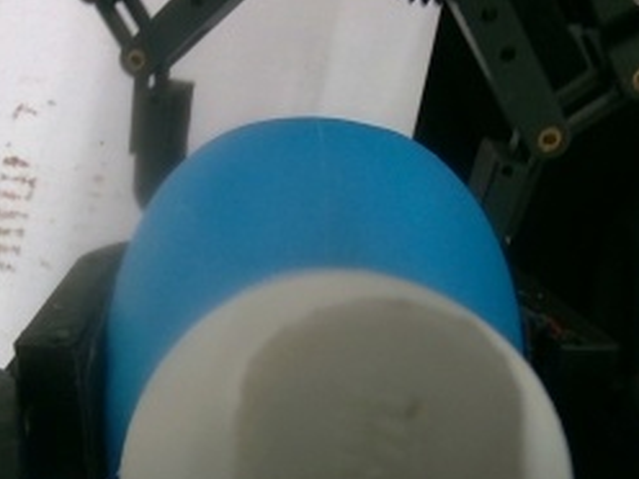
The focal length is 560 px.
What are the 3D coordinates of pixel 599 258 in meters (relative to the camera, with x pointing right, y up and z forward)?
(0.196, -0.014, 0.432)

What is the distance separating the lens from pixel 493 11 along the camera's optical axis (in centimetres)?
14.2

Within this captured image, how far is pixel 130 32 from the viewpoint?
6.00 inches

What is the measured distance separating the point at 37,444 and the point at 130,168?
0.29 meters

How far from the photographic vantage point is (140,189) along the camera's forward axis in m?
0.17

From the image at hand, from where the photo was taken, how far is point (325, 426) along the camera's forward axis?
0.06m

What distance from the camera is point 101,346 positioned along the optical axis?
0.07 m

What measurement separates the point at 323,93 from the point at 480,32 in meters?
0.22

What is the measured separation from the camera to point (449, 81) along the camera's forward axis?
15.00 inches

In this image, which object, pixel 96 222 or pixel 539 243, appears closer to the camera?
pixel 96 222

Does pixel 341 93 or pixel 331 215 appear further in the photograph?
pixel 341 93

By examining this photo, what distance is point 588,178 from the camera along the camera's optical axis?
45.2 cm

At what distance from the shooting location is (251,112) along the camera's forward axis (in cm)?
34.9

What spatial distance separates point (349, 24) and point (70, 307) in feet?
1.06

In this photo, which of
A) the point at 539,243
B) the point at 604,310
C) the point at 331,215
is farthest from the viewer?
the point at 539,243

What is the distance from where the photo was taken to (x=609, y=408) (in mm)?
77

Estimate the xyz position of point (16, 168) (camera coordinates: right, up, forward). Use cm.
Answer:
(-19.1, 4.5, 32.9)

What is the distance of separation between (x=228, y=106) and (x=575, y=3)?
0.23m

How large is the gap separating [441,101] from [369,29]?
0.07 metres

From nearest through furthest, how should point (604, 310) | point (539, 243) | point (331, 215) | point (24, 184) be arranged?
1. point (331, 215)
2. point (24, 184)
3. point (604, 310)
4. point (539, 243)

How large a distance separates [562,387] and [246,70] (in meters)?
0.31

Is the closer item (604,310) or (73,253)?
(73,253)

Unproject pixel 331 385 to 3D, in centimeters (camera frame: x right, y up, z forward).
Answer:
(0.1, -1.4, 5.6)
